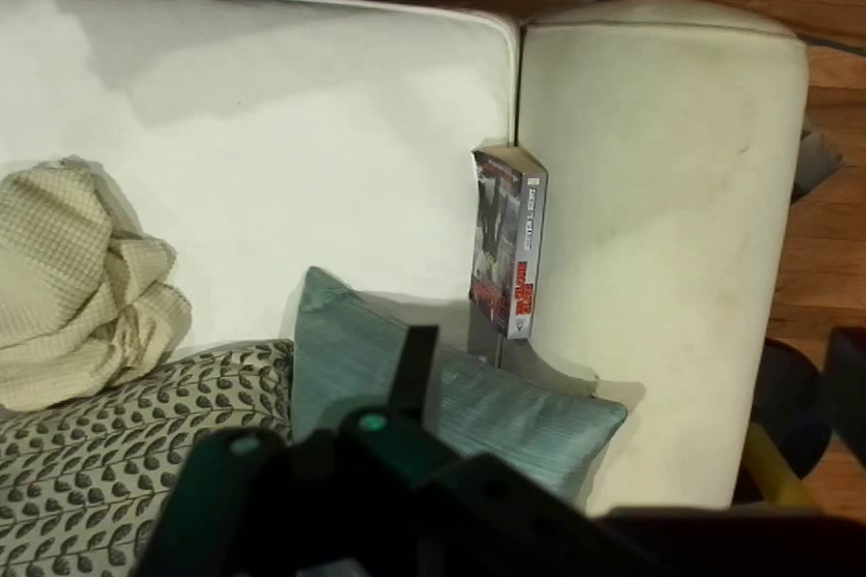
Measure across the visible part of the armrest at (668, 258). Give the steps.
Real size ~ 20.5 cm
Opposite edges: (543, 253), (778, 263)
Size in the image = sqrt((778 - 543)**2 + (263 - 253)**2) = 235 px
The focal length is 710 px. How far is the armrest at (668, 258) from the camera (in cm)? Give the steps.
Depth = focal length * real size / size in the image = 710 * 20.5 / 235 = 61.9 cm
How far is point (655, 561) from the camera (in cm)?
7.8
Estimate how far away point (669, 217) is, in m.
0.583
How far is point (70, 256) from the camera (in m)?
0.697
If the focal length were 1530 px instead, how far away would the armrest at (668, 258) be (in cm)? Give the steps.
Depth = focal length * real size / size in the image = 1530 * 20.5 / 235 = 133.5 cm
